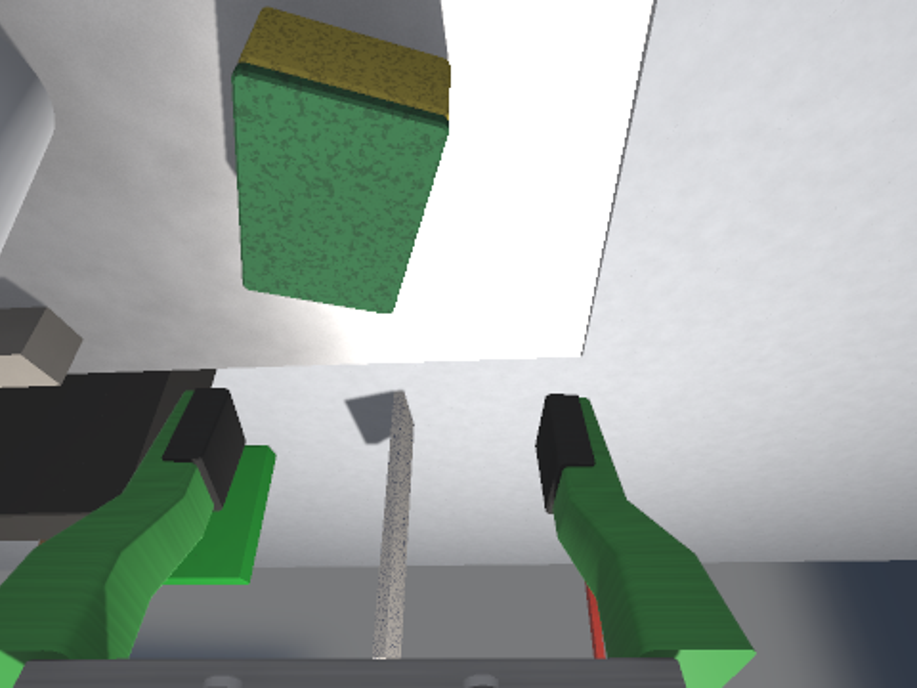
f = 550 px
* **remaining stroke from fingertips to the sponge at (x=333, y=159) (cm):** 8.0
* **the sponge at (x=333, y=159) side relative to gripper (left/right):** left
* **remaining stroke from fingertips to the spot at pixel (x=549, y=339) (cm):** 15.4
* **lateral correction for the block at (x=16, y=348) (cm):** left 20.5
